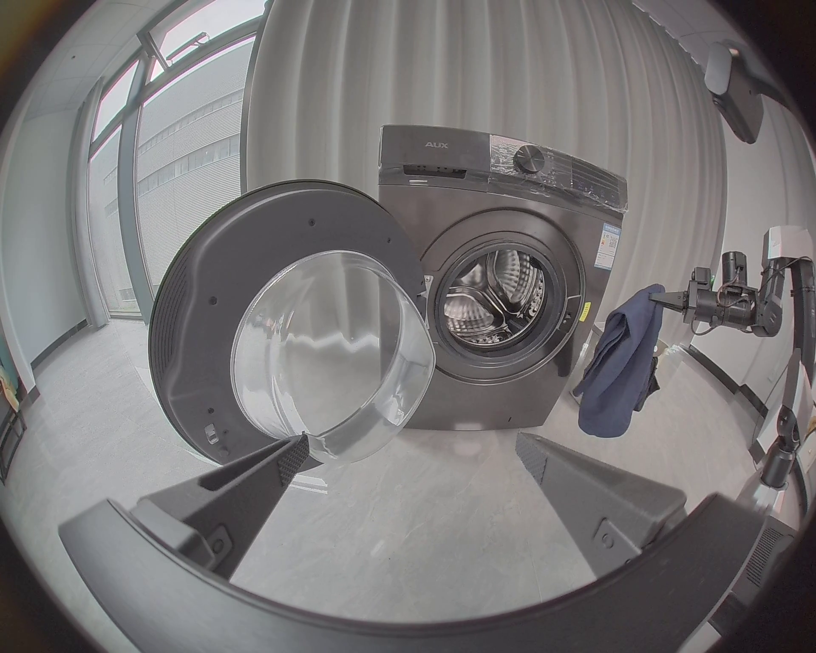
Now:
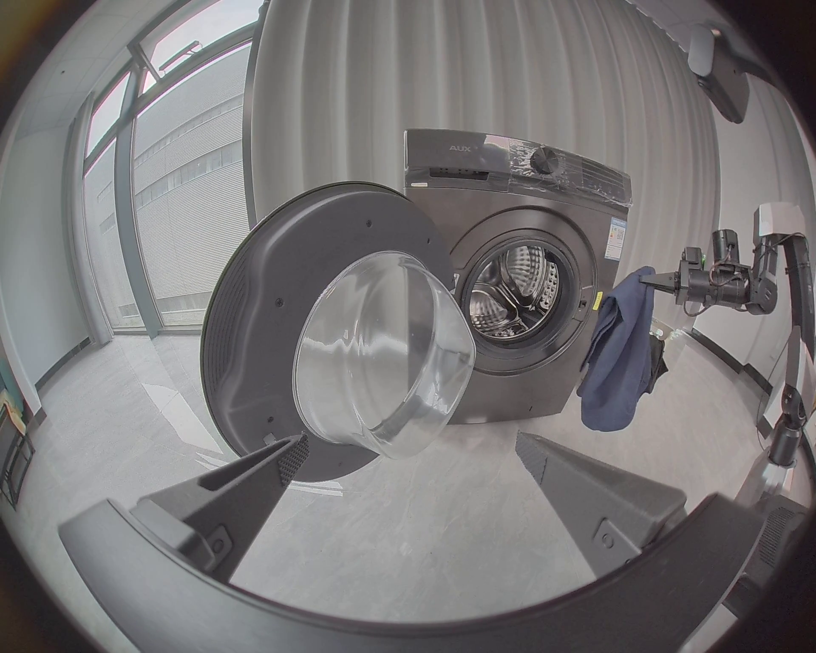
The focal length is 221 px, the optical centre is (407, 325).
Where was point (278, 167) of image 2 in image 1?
[272, 161]
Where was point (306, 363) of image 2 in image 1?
[244, 359]
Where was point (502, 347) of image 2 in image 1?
[481, 355]
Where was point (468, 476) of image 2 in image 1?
[438, 484]
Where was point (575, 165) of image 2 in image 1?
[564, 165]
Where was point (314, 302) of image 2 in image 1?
[250, 301]
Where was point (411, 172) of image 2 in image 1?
[385, 169]
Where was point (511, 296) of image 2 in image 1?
[497, 302]
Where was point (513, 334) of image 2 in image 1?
[497, 341]
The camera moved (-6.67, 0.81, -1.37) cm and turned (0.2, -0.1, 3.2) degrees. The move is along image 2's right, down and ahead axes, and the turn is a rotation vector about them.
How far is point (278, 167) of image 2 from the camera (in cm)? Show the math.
Match in image 1: (272, 161)
Lens distortion: too large to triangulate
Depth ≈ 74.7 cm
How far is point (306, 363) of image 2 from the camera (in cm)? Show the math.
Match in image 1: (244, 359)
Lens distortion: too large to triangulate
Depth ≈ 21.5 cm
